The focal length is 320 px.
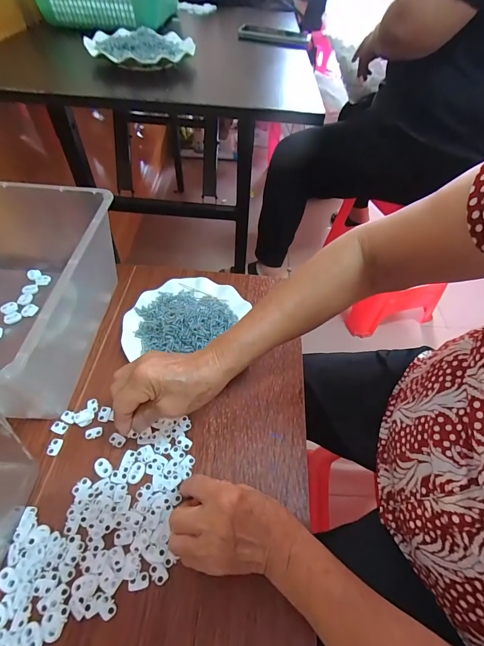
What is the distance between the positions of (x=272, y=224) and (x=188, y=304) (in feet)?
2.562

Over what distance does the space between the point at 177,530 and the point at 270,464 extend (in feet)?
0.430

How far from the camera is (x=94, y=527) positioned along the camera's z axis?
12.73 inches

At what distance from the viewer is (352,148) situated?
2.999 ft

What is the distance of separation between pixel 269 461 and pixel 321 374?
148 millimetres

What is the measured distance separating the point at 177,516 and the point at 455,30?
950mm

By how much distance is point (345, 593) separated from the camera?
243mm

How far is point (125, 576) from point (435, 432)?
312 mm

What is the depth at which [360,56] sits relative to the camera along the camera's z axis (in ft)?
3.073

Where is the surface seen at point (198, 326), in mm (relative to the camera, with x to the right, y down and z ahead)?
(-60, 5, 443)

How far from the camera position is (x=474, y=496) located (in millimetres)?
231

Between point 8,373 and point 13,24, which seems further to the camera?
point 13,24

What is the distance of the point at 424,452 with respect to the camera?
0.280m

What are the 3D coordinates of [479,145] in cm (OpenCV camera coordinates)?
(60.9, -45.4, 81.0)

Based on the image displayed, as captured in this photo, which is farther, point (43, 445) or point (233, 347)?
point (43, 445)

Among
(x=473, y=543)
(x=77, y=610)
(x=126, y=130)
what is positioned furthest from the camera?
(x=126, y=130)

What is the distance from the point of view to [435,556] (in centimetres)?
25.8

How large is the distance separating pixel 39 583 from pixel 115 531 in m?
0.072

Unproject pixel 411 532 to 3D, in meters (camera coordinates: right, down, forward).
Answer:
(0.153, 0.189, 0.280)

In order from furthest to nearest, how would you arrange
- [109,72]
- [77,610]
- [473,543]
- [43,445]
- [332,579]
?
[109,72] → [43,445] → [77,610] → [332,579] → [473,543]

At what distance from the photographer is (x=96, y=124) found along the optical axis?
25.83 inches

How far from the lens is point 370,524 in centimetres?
38.5
